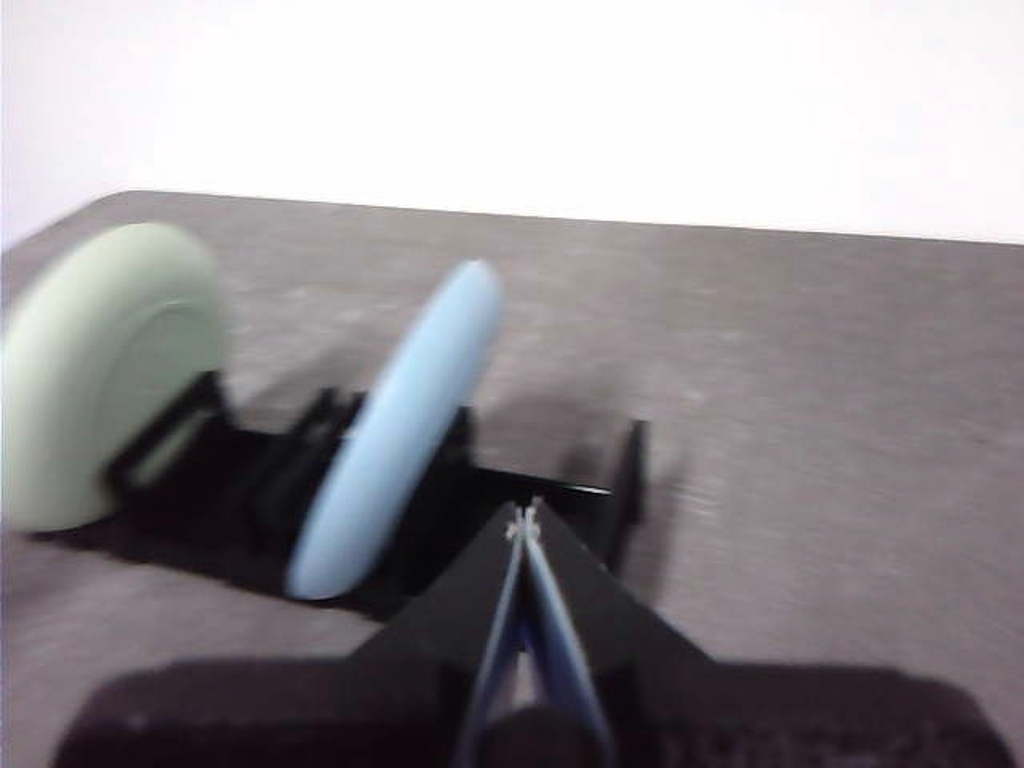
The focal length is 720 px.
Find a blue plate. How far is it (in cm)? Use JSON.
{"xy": [392, 453], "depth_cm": 31.1}
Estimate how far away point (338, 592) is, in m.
0.36
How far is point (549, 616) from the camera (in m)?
0.10
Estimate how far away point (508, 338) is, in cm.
63.0
